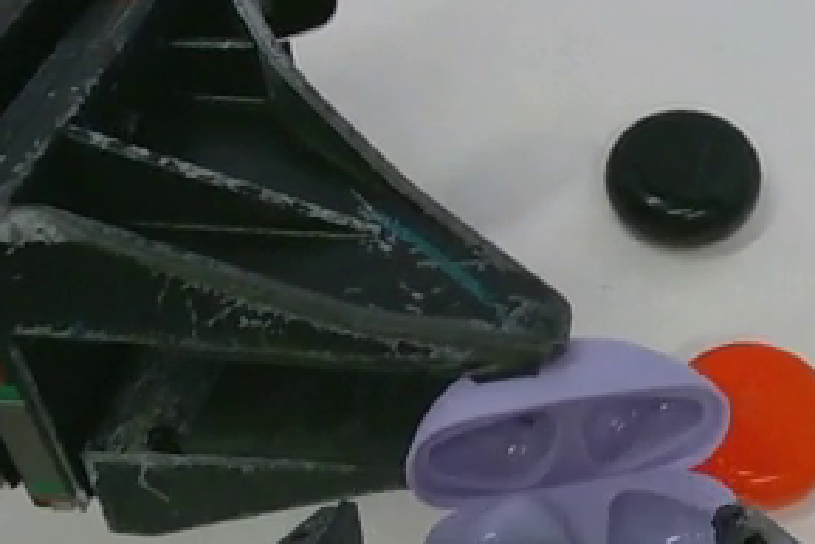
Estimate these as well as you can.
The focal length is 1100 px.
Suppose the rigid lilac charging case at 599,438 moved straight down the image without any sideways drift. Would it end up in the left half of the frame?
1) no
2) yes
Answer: 1
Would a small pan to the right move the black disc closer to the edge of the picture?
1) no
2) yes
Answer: 1
